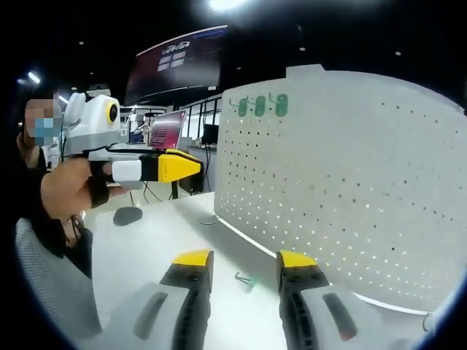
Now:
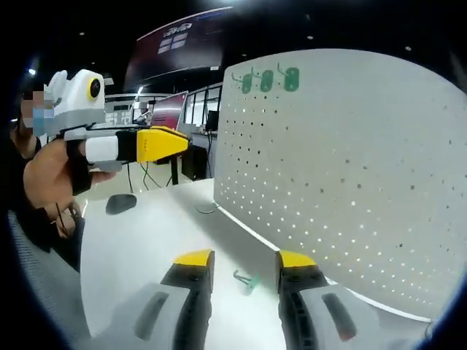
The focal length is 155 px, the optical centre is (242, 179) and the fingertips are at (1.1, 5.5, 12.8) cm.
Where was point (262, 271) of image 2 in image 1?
[260, 272]
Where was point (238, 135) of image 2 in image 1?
[236, 155]
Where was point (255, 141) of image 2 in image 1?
[250, 160]
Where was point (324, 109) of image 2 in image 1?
[310, 131]
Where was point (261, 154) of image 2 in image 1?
[256, 171]
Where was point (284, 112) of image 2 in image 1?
[276, 134]
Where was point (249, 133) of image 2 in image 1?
[246, 152]
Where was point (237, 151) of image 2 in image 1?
[235, 168]
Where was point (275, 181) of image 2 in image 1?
[269, 194]
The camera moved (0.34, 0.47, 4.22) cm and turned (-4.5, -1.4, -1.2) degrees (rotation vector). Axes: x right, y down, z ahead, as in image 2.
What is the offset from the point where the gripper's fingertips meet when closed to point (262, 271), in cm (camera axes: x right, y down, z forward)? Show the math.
Same point in image 1: (260, 272)
Lens distortion: too large to triangulate
Depth ≈ 23.2 cm
Right of the camera ≈ 3.4 cm
Down from the camera ≈ 16.0 cm
From the fingertips = (right, down, depth) - fingertips = (3.4, 16.0, 23.2) - (1.1, 5.5, 12.8) = (2.3, 10.5, 10.4) cm
If I closed now, would that point be between the fingertips? no
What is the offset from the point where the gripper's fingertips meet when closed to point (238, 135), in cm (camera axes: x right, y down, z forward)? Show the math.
Same point in image 1: (236, 155)
Lens distortion: small
Corrected for the turn = (236, 155) rotated by (4.5, 1.4, 1.2) degrees = (240, 142)
Shift in y = 142 - 135 = 7 px, too small to triangulate
Depth ≈ 31.2 cm
Right of the camera = (x - centre x) * depth / focal length = (238 - 242) * 31.2 / 155 = -0.8 cm
Down from the camera = (y - centre y) * depth / focal length = (135 - 179) * 31.2 / 155 = -8.9 cm
From the fingertips = (right, down, depth) - fingertips = (-0.8, -8.9, 31.2) - (1.1, 5.5, 12.8) = (-1.9, -14.4, 18.4) cm
If I closed now, would that point be between the fingertips? no
